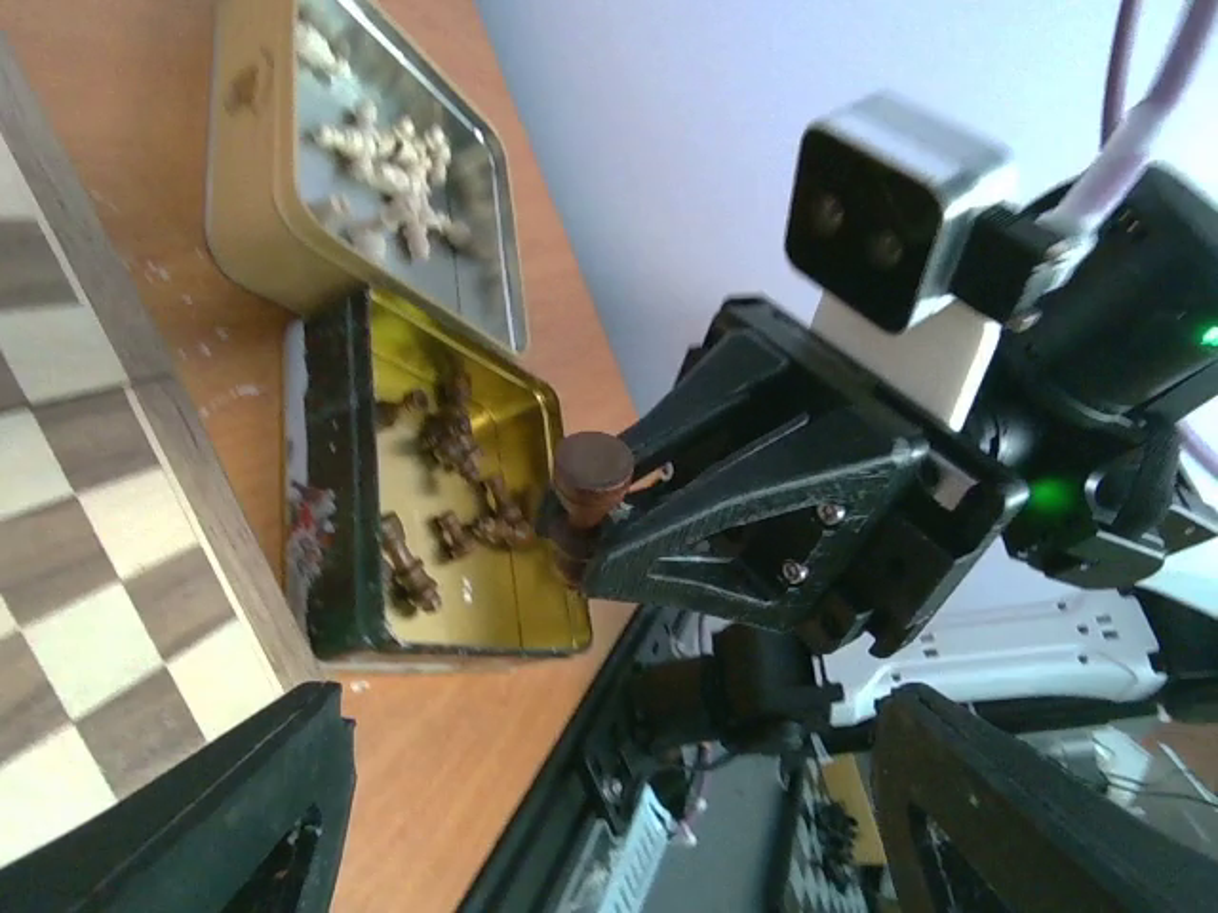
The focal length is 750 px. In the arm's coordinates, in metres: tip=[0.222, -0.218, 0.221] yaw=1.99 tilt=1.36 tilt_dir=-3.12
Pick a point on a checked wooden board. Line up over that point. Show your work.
Checked wooden board: pixel (149, 632)
Where the gripper would land: left of the image
Offset right in the image ≈ 0.032 m
Offset up in the image ≈ 0.072 m
Image right, in the arm's axes = (cos(yaw), sin(yaw)) = (cos(1.99), sin(1.99)) = (-0.407, 0.913)
Image up, in the arm's axes = (-sin(yaw), cos(yaw)) = (-0.913, -0.407)
Move = offset right * image right + offset up * image up = 0.032 * (-0.407, 0.913) + 0.072 * (-0.913, -0.407) = (-0.079, 0.000) m
Target = tip + move = (0.222, -0.218) + (-0.079, 0.000) = (0.143, -0.218) m
Length of the move = sqrt((-0.079)^2 + 0.000^2) = 0.079 m
Lined up before moving (within 0.02 m)? 0.079 >= 0.02, so no
